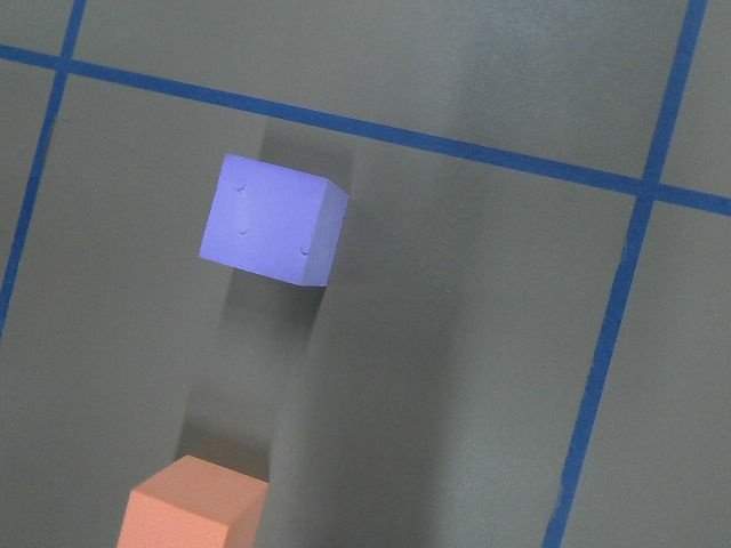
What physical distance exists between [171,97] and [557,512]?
36.4cm

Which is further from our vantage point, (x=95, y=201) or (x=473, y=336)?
(x=95, y=201)

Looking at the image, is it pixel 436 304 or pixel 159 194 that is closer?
pixel 436 304

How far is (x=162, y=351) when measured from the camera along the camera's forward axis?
358 mm

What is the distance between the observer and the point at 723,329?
11.94 inches

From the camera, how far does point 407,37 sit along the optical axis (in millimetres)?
337

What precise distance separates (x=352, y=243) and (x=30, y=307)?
0.237 m

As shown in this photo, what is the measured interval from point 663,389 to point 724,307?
5.9cm

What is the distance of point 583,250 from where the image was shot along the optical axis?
0.317m

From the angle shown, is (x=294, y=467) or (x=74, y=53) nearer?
(x=294, y=467)

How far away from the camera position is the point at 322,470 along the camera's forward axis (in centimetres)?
33.8

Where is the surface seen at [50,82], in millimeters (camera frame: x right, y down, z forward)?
(-225, -137, 378)

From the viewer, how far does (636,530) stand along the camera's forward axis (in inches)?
12.11

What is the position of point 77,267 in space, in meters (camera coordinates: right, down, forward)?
(-0.201, -0.004, 0.371)

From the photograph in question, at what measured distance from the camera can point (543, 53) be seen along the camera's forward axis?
0.323m

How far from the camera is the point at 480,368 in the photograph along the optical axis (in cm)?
32.4

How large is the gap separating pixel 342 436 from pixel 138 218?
0.662ft

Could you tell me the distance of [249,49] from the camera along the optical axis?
0.354 metres

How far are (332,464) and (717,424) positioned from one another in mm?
228

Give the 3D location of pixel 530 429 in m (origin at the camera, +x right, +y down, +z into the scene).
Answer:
(0.100, 0.094, 0.319)

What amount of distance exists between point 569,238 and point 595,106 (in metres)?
0.080
